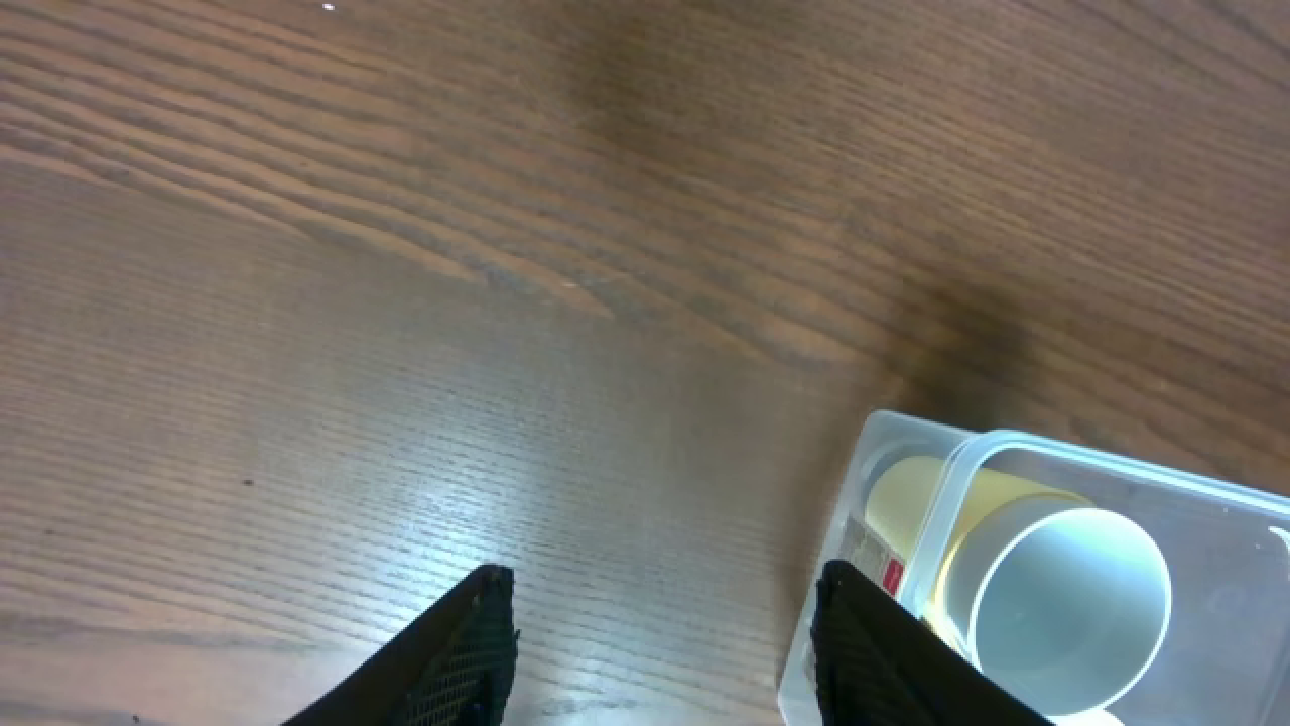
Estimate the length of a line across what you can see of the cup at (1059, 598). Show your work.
Actual size ≈ 8.4 cm
Opposite edges: (965, 536), (1151, 660)
Size in the image = √((1151 − 965)² + (660 − 536)²) = 224 px
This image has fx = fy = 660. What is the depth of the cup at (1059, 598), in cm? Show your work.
Distance from the camera = focal length × actual size ÷ size in the image = 660 × 8.4 ÷ 224 = 24.8 cm
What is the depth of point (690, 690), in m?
0.33
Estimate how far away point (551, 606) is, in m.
0.31
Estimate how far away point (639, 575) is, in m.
0.32
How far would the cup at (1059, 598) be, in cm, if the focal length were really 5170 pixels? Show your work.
Distance from the camera = focal length × actual size ÷ size in the image = 5170 × 8.4 ÷ 224 = 193.9 cm
